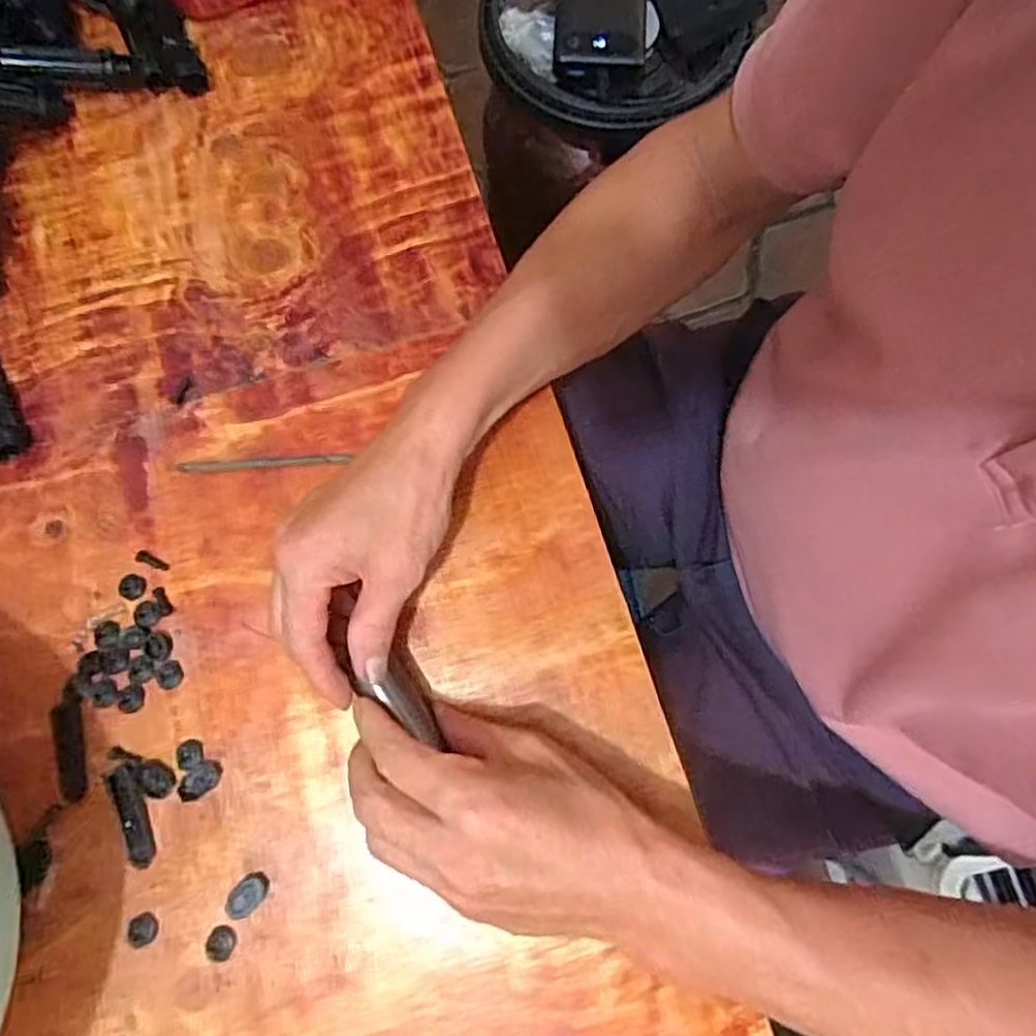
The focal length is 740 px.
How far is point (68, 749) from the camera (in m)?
0.397
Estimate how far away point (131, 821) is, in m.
0.385
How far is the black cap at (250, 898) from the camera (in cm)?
37.9
